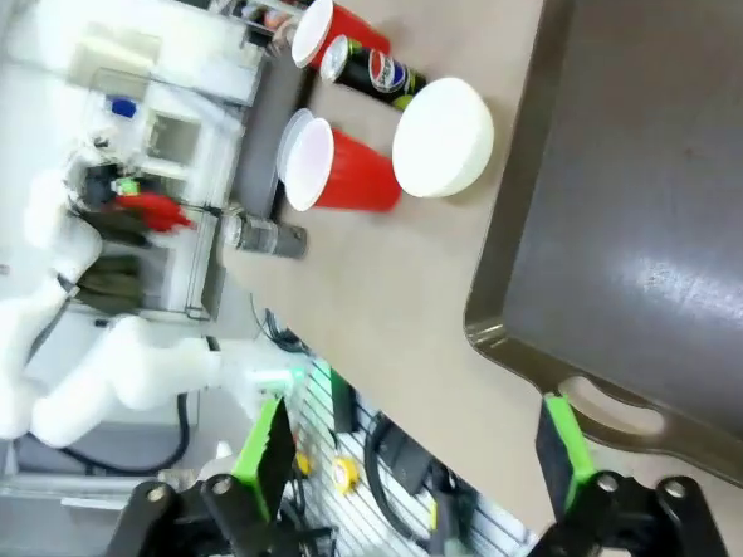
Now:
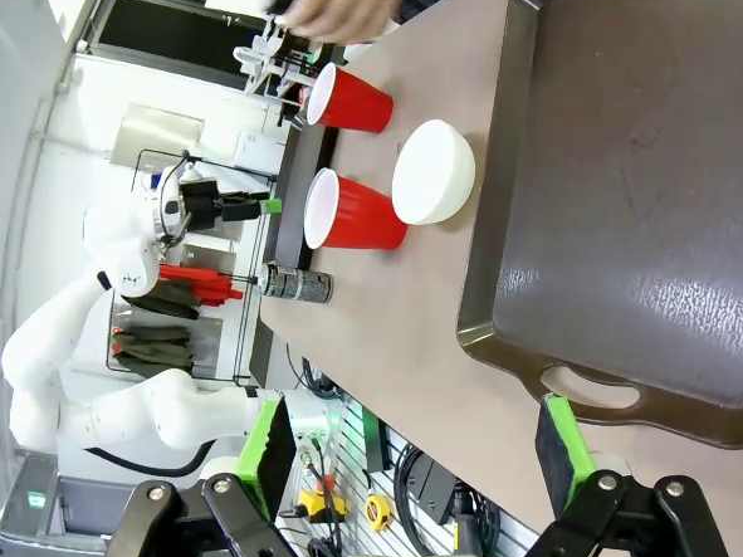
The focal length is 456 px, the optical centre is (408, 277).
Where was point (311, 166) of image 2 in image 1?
[284, 102]
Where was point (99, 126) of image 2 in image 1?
[57, 48]
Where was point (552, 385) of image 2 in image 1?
[571, 397]
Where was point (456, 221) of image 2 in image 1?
[464, 196]
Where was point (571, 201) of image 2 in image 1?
[608, 203]
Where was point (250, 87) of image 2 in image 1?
[215, 7]
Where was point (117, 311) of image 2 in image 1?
hidden
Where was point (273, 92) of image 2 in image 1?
[238, 13]
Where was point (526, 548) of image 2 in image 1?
[503, 527]
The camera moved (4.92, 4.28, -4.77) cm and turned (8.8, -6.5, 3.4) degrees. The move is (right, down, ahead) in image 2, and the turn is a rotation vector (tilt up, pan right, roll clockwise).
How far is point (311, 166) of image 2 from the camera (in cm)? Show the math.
Match in image 1: (284, 102)
Lens distortion: too large to triangulate
Estimated depth ~ 85.3 cm
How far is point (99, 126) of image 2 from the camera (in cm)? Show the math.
Match in image 1: (57, 48)
Lens distortion: too large to triangulate
Estimated depth ~ 287.7 cm
